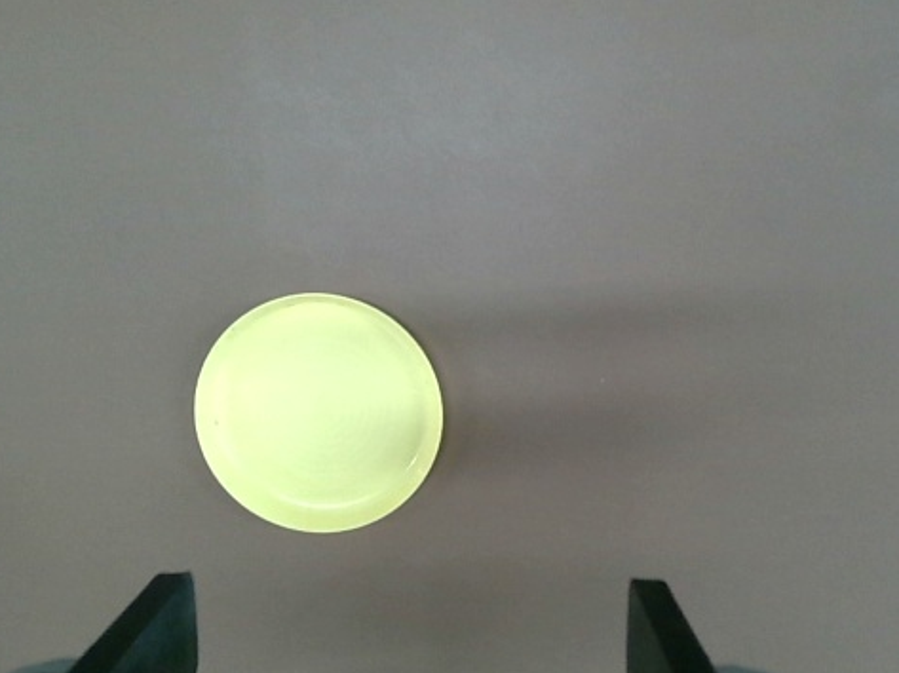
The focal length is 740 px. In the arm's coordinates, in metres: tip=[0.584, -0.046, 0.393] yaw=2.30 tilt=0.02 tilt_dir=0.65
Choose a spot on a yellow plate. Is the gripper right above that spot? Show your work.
Yellow plate: pixel (320, 413)
Where the gripper would land: (448, 332)
Gap right in the picture ≈ -0.099 m
Gap up in the picture ≈ -0.061 m
Picture right, in the arm's axes = (cos(yaw), sin(yaw)) = (cos(2.30), sin(2.30)) = (-0.666, 0.746)
Picture up, in the arm's axes = (-sin(yaw), cos(yaw)) = (-0.746, -0.666)
Move = gap right × picture right + gap up × picture up = -0.099 × (-0.666, 0.746) + (-0.061) × (-0.746, -0.666) = (0.111, -0.033) m
New position = tip + move = (0.584, -0.046) + (0.111, -0.033) = (0.695, -0.079) m
Length of the move = √(0.111² + (-0.033)²) = 0.116 m
Lined up (within 0.02 m)? 0.116 ≥ 0.02, so no
